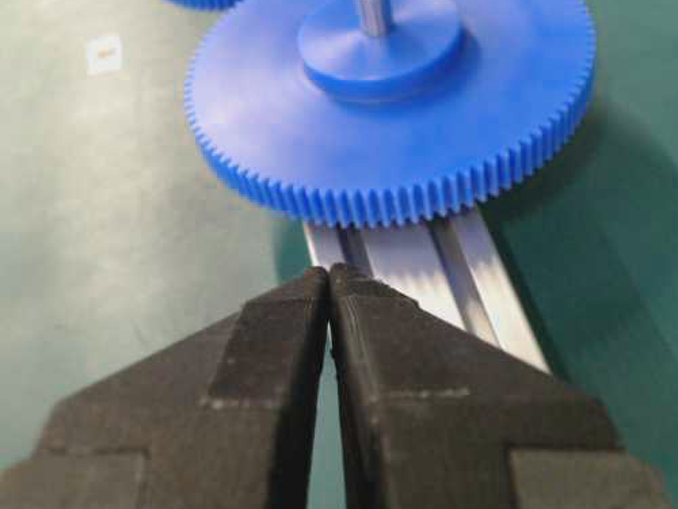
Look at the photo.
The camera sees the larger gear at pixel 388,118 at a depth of 12 inches.
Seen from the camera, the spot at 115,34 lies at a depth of 18 inches.
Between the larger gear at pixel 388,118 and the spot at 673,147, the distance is 5 inches.
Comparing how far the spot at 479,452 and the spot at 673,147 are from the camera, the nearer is the spot at 479,452.
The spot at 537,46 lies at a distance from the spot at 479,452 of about 10 inches.
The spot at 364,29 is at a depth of 12 inches.
